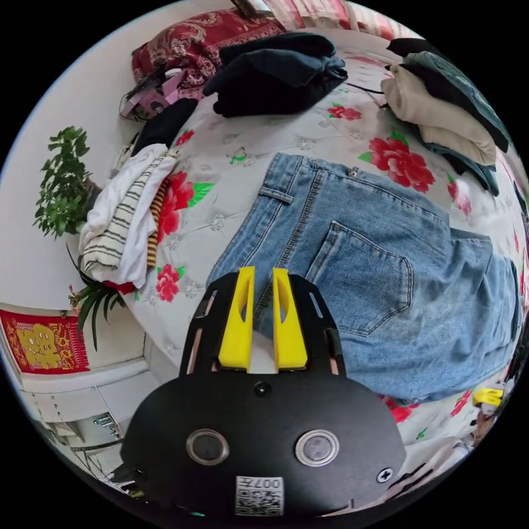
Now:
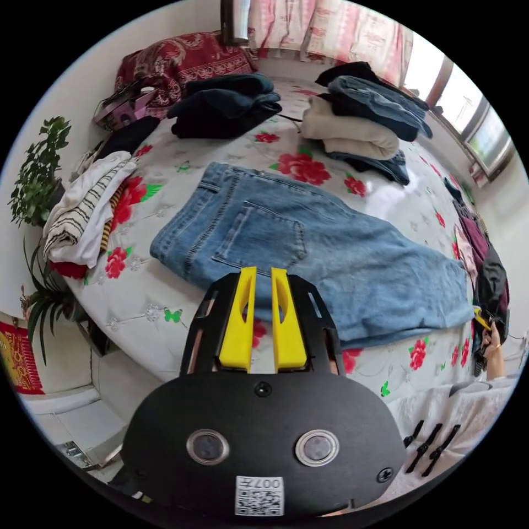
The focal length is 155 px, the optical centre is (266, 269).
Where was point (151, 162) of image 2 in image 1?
[195, 152]
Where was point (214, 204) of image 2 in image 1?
[286, 224]
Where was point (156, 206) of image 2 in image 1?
[209, 214]
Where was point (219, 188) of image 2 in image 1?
[292, 198]
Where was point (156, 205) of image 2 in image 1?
[208, 213]
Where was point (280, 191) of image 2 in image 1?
[382, 206]
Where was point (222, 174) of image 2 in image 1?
[294, 175]
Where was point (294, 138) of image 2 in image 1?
[379, 116]
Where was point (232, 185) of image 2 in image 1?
[312, 194]
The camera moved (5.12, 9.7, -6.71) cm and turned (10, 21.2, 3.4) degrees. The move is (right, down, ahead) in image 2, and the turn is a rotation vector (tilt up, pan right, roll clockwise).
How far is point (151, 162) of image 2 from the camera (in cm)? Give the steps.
In image 1: (195, 152)
Lens distortion: too large to triangulate
Depth ≈ 34.0 cm
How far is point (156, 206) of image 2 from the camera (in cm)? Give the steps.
In image 1: (209, 214)
Lens distortion: too large to triangulate
Depth ≈ 29.5 cm
